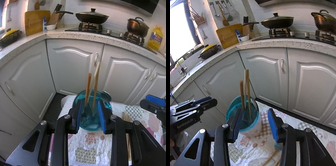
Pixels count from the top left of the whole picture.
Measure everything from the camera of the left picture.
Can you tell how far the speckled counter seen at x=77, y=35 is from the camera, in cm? 42.9
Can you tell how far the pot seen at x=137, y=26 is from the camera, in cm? 41.7
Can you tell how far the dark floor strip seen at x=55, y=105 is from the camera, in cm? 86.6
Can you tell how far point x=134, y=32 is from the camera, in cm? 48.5
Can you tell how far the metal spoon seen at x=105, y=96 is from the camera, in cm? 22.5
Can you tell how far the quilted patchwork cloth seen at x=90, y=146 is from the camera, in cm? 22.7
